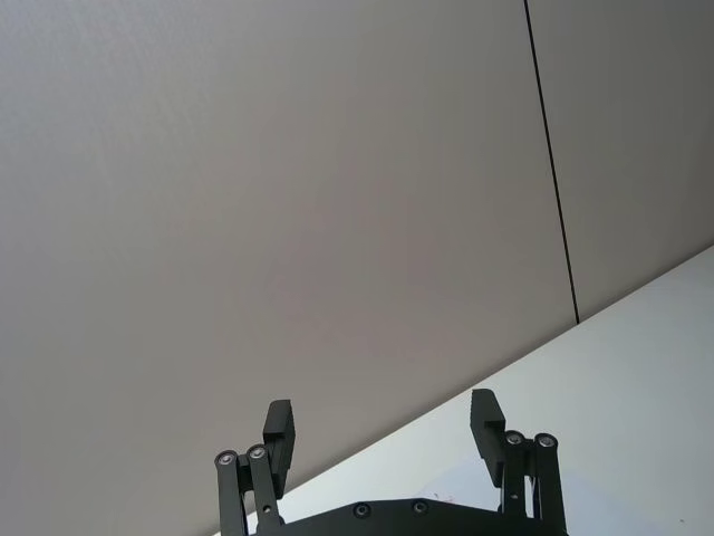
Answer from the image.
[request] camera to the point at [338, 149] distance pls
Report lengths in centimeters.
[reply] Estimated at 39 cm.
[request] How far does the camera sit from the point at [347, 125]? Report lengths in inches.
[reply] Estimated at 16 in.
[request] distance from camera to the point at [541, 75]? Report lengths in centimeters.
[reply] Roughly 49 cm from the viewpoint.
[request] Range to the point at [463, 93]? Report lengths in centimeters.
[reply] Close to 44 cm.
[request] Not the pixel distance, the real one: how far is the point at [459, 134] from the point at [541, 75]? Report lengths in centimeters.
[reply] ~13 cm
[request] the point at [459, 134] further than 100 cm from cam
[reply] No
